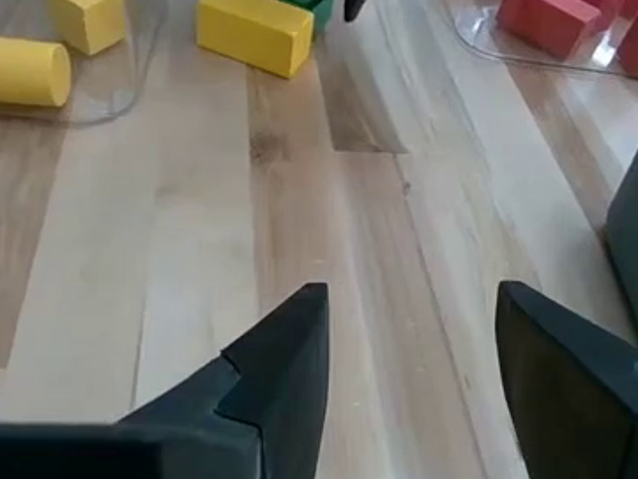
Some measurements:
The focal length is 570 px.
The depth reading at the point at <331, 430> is 8 inches.
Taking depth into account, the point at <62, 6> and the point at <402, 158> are 8 inches apart.
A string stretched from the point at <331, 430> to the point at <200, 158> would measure 6 inches.
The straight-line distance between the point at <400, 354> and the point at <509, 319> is 5 inches.
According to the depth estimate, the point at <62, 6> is 12 inches from the camera.
